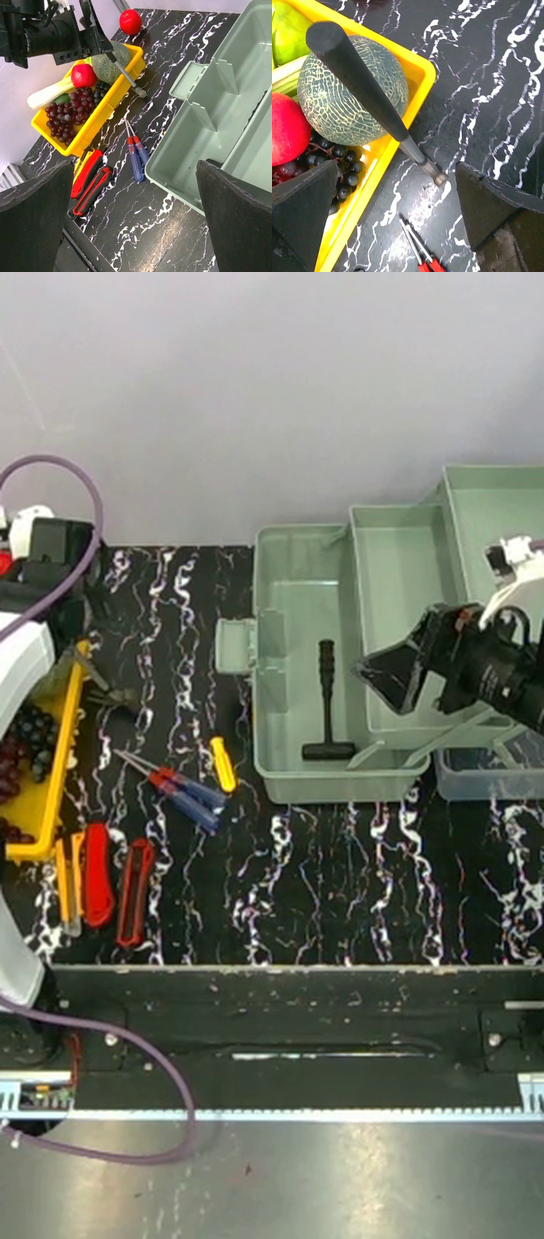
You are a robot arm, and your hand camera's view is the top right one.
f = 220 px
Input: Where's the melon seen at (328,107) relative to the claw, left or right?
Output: Looks like left.
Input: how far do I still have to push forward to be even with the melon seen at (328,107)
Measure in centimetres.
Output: 6.7cm from the fingertips.
